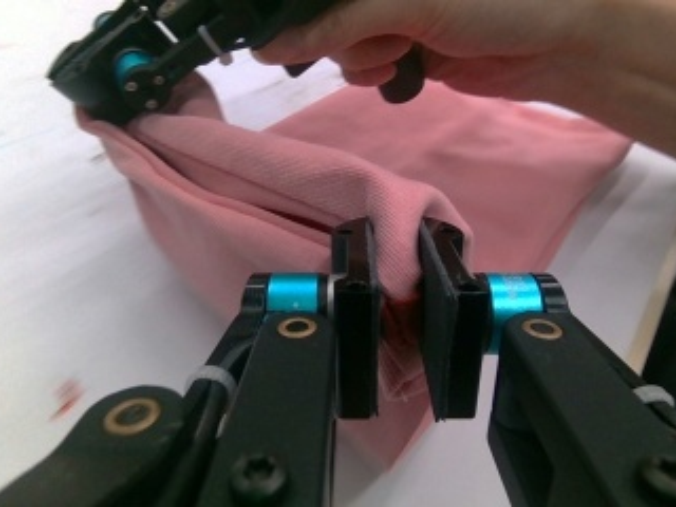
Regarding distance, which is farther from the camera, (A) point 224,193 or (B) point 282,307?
(A) point 224,193

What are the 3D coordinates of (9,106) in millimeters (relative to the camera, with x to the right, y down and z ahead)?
(-190, -85, 271)

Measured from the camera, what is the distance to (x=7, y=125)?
25.7 cm

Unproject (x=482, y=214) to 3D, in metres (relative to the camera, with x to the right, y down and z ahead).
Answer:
(0.076, -0.021, 0.239)

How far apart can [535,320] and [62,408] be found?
6.00 inches

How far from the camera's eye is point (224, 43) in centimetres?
14.9

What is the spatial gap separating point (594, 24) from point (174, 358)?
0.647ft

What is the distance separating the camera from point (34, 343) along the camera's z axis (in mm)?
169

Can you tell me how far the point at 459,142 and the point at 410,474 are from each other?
0.198 meters

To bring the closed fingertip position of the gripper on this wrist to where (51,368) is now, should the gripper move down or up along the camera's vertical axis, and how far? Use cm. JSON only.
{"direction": "down", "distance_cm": 3.3}

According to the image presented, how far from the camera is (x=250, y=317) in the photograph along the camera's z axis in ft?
0.267

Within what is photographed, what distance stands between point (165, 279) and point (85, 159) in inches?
3.91

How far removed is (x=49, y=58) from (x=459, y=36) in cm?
28.8

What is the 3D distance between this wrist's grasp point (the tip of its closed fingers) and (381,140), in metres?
0.179

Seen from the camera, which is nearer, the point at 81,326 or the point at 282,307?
the point at 282,307

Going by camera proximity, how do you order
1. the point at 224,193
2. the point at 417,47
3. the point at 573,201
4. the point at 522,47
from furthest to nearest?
the point at 573,201 > the point at 417,47 > the point at 522,47 > the point at 224,193

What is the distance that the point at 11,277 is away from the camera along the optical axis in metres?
0.187

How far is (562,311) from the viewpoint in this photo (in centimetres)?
7.8

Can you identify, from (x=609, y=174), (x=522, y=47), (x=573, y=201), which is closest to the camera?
(x=522, y=47)

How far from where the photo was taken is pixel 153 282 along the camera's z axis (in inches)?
7.61

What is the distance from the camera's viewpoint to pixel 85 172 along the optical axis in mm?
238

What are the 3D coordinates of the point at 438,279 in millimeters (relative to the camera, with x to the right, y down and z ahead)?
(19, 5, 84)

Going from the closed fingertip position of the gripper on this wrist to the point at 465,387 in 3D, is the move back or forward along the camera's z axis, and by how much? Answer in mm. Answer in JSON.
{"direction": "back", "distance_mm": 31}

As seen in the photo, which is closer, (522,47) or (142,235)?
(522,47)

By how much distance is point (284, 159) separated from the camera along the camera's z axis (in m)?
0.112

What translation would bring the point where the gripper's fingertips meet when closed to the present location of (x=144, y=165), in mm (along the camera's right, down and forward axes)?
(-74, -35, 33)

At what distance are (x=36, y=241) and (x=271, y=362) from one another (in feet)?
0.607
